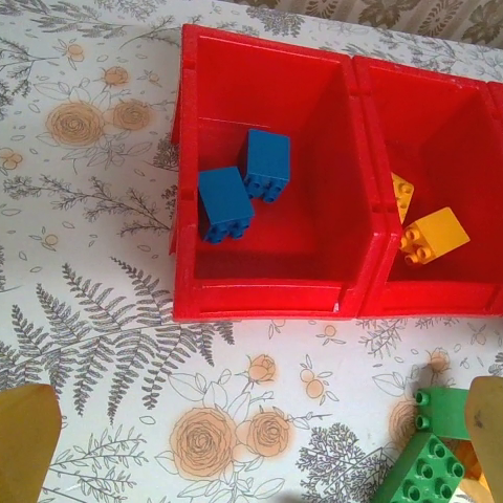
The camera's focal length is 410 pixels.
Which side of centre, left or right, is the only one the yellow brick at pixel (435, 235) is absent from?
Left.
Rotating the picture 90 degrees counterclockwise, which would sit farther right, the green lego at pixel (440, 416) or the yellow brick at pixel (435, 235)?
The green lego.
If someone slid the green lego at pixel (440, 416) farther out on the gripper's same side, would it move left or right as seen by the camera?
Right.
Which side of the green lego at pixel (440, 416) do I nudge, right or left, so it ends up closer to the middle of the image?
Right.
